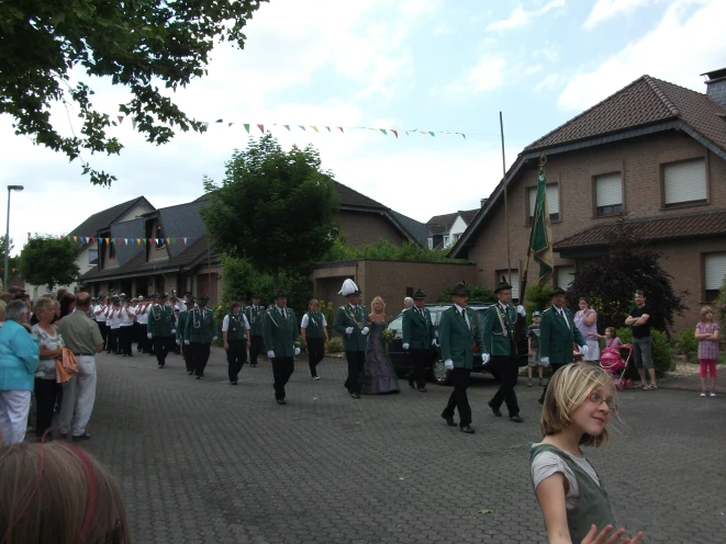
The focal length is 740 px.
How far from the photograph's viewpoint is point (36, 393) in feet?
29.2

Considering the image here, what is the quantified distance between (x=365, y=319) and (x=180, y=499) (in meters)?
8.18

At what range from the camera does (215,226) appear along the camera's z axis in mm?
23300

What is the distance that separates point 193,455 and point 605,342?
978 centimetres

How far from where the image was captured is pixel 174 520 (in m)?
6.08

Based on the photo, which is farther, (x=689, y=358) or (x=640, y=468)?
(x=689, y=358)

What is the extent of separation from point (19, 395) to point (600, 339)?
12.4 m

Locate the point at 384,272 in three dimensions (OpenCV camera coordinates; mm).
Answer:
(764, 20, 25862)

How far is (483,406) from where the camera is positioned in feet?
41.1

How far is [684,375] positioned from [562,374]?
14.9 metres

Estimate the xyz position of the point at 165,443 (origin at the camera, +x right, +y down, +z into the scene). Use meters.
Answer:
(-2.55, 2.22, 9.52)

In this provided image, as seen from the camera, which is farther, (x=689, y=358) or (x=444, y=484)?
(x=689, y=358)

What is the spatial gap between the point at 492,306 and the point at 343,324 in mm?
3810

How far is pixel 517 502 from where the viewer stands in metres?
6.43

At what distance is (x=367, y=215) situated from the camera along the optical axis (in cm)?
3833

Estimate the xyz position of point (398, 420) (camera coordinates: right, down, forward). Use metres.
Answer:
(0.53, 2.24, 11.17)

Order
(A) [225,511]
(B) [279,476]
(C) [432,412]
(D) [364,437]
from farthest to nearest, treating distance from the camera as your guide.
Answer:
(C) [432,412]
(D) [364,437]
(B) [279,476]
(A) [225,511]

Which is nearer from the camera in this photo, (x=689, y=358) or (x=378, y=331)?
(x=378, y=331)

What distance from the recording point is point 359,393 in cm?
1421

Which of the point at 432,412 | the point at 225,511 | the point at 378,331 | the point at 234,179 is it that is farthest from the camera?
the point at 234,179

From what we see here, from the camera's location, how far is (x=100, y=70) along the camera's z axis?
988 centimetres

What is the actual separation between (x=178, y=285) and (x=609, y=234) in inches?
1021

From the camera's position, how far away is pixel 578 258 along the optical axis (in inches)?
968
